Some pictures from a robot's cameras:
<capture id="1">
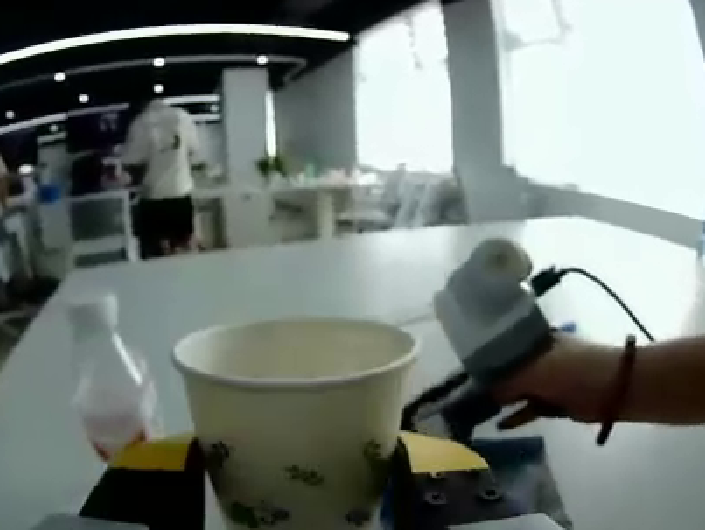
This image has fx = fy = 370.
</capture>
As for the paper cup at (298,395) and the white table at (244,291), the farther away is the white table.
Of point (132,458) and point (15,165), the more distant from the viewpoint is point (15,165).
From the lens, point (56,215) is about 125.6 inches away.
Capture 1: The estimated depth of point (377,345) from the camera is 4.8 inches.
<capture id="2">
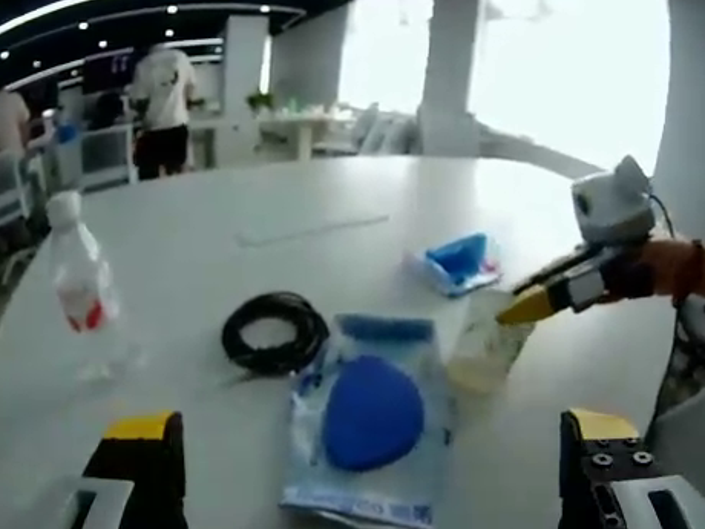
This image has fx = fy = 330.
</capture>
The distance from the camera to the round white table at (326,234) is 22.0 inches.
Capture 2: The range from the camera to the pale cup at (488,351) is 10.5 inches.
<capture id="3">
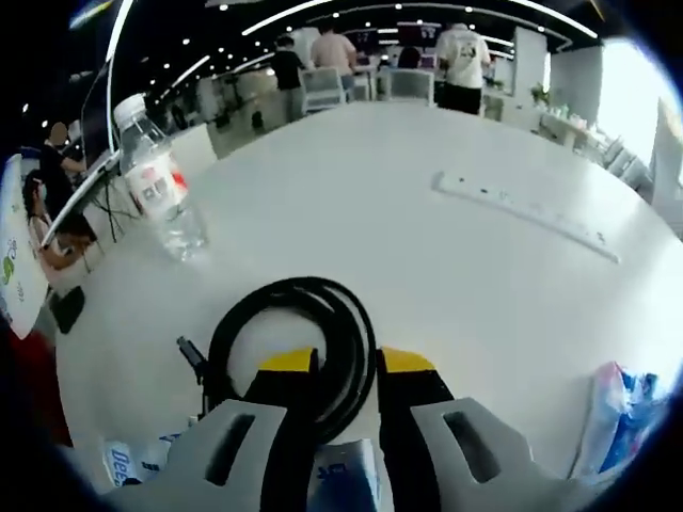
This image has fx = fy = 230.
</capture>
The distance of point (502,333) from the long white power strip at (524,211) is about 6.6 inches.
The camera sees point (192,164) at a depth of 53.1 inches.
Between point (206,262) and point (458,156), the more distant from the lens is point (458,156).
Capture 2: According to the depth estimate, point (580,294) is 8.9 inches from the camera.
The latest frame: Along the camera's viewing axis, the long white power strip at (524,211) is 7.9 inches out.
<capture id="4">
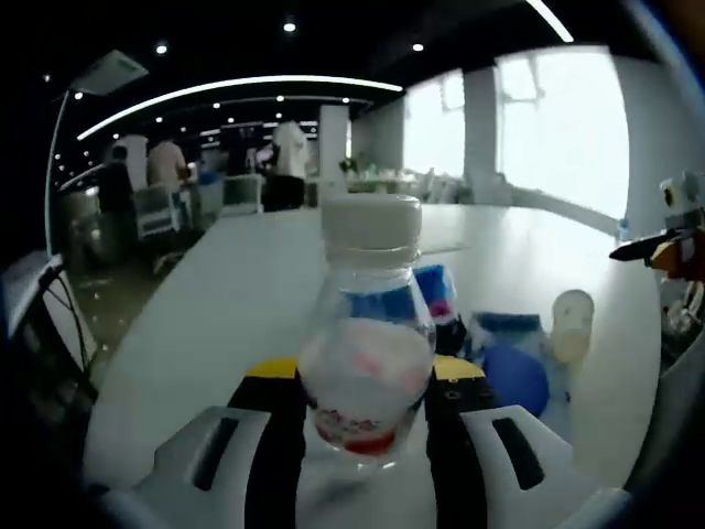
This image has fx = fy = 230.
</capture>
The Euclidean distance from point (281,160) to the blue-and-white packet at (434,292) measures 98.2 inches.
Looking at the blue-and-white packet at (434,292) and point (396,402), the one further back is the blue-and-white packet at (434,292).
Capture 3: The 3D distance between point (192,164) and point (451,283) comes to 73.4 inches.
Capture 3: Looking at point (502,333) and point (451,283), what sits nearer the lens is point (502,333).
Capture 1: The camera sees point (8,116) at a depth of 134.9 inches.
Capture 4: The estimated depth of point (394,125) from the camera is 177.4 inches.
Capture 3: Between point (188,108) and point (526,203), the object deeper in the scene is point (188,108).
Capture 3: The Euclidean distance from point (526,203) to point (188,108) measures 212.1 inches.
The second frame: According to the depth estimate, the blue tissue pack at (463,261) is 18.2 inches from the camera.
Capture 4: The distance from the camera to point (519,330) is 9.3 inches.
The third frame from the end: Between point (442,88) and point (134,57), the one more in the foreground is point (134,57).
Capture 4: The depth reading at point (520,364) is 7.4 inches.
